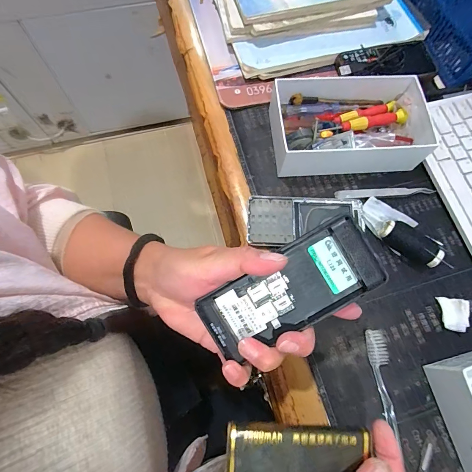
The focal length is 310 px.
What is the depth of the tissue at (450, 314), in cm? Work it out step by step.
Opposite edges: (453, 298), (453, 331)
Physical size parallel to the image plane ≈ 3.4 cm
Size in the image = 331 - 298 = 33 px
Depth = focal length · physical size / size in the image = 310 · 3.4 / 33 = 31.9 cm
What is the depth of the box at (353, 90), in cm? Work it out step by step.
Opposite edges: (270, 127), (431, 118)
Physical size parallel to the image plane ≈ 18.9 cm
Size in the image = √((431 - 270)² + (127 - 118)²) = 161 px
Depth = focal length · physical size / size in the image = 310 · 18.9 / 161 = 36.4 cm
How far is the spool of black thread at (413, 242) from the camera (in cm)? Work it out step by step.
Opposite edges: (385, 230), (443, 261)
Physical size parallel to the image plane ≈ 7.1 cm
Size in the image = √((443 - 385)² + (261 - 230)²) = 66 px
Depth = focal length · physical size / size in the image = 310 · 7.1 / 66 = 33.3 cm
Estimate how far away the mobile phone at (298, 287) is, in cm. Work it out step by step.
Opposite edges: (212, 338), (368, 244)
Physical size parallel to the image plane ≈ 13.2 cm
Size in the image = √((368 - 212)² + (338 - 244)²) = 182 px
Depth = focal length · physical size / size in the image = 310 · 13.2 / 182 = 22.5 cm
